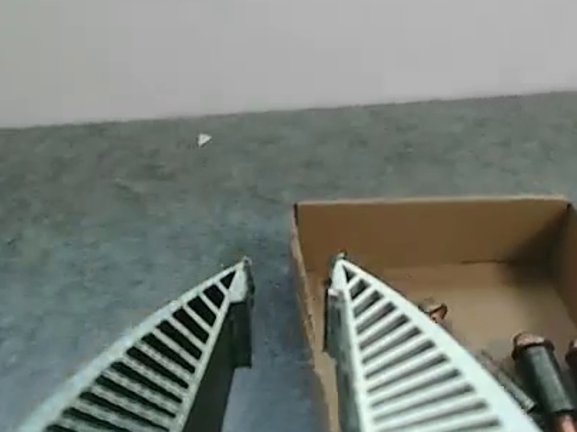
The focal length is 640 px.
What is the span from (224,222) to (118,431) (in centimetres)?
30.0

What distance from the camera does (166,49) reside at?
0.431 m

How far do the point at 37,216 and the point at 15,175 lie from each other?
0.044m

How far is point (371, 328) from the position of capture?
0.352 ft

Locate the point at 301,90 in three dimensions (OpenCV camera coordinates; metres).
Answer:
(0.010, -0.093, 0.477)

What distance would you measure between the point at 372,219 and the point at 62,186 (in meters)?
0.199

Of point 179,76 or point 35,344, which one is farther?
point 179,76

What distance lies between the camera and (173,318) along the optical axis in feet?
0.377

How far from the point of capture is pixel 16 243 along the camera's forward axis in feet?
1.204

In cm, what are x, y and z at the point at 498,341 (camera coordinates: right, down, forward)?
(10.7, 6.3, 33.6)

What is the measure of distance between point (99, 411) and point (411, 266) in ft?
0.952

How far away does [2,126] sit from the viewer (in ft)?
1.461

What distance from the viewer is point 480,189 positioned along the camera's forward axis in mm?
426

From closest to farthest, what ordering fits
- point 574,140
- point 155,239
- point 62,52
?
point 155,239, point 62,52, point 574,140

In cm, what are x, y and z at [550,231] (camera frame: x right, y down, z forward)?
(14.3, 0.8, 35.9)

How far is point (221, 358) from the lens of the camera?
0.116m

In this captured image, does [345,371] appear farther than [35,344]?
No

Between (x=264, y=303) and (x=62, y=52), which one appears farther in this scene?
(x=62, y=52)

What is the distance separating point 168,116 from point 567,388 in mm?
311

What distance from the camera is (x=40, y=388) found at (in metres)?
0.302

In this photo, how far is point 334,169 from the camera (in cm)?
43.2

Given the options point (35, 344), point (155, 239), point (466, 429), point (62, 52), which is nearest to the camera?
point (466, 429)
